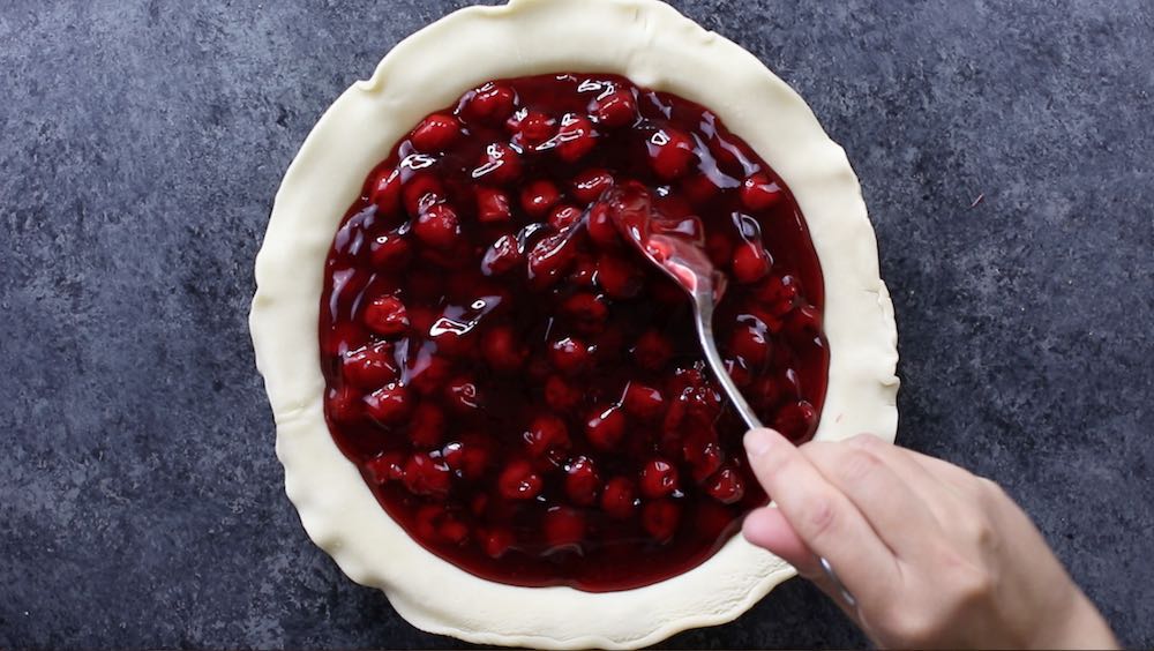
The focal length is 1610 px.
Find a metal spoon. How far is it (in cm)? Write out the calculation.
Position in the image: (698, 289)
Edges: (629, 185), (854, 607)
Size in the image = sqrt((854 - 629)**2 + (607 - 185)**2) = 478 px
Real size ~ 18.5 cm
Depth = focal length * real size / size in the image = 1610 * 18.5 / 478 = 62.3 cm
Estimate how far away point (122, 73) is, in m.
0.75
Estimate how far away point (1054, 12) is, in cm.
74.4
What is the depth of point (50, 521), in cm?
75.4
